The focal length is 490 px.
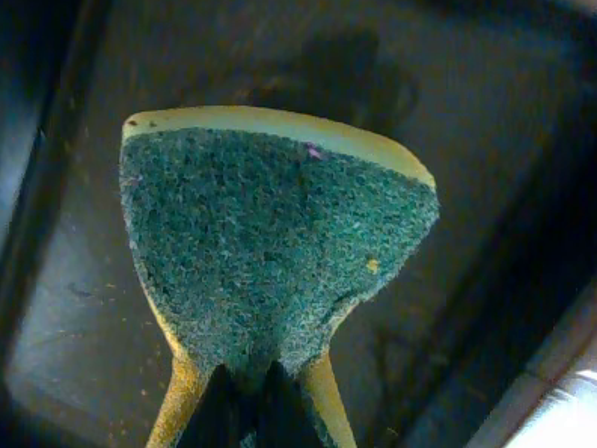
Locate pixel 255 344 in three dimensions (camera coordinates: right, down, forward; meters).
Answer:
(-0.008, 0.021, 0.087)

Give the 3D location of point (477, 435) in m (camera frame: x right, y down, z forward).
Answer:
(0.073, 0.087, 0.209)

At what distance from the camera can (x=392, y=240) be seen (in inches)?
3.51

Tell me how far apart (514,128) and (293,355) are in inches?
5.00

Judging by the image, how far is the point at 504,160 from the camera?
17.8cm

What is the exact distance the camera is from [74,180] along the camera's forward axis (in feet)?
0.624

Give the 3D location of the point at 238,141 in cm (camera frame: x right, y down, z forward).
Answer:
(-1.0, -1.4, 8.0)

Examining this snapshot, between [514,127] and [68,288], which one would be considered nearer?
[514,127]

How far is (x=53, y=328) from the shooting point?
210 mm

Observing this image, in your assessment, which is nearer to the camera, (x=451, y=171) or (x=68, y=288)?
(x=451, y=171)

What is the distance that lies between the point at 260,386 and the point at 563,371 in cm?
15.8

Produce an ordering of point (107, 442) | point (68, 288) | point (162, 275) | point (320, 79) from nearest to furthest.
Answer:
1. point (162, 275)
2. point (320, 79)
3. point (68, 288)
4. point (107, 442)

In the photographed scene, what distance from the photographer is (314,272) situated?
3.43 inches

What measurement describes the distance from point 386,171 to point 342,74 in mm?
97

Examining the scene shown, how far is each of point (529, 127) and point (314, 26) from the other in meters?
0.082

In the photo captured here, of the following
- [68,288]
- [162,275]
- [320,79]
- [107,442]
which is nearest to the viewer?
[162,275]

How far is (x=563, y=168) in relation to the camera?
177 millimetres

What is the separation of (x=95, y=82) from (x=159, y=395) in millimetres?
137

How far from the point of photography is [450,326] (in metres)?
0.196

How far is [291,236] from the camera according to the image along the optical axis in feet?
0.278

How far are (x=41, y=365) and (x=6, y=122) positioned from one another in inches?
4.44

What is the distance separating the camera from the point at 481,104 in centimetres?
17.3

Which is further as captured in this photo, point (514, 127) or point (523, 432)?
point (523, 432)
